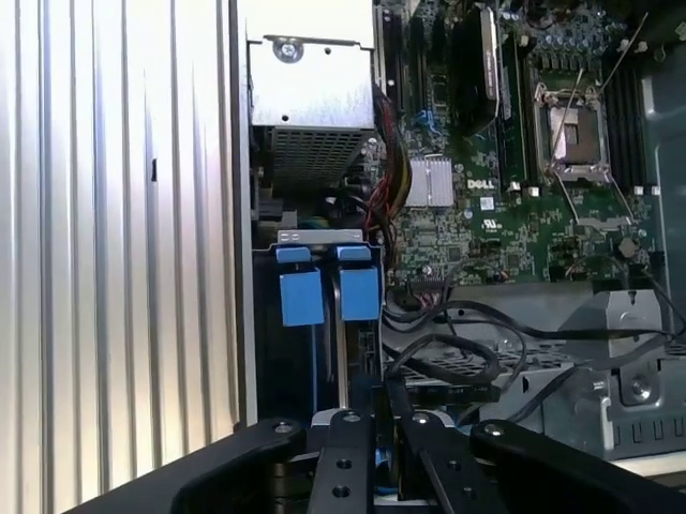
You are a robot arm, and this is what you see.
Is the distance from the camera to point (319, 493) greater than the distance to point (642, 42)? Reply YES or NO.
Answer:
NO
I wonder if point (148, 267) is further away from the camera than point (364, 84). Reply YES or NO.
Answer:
YES
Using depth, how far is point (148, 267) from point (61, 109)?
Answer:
My estimate is 0.147m.
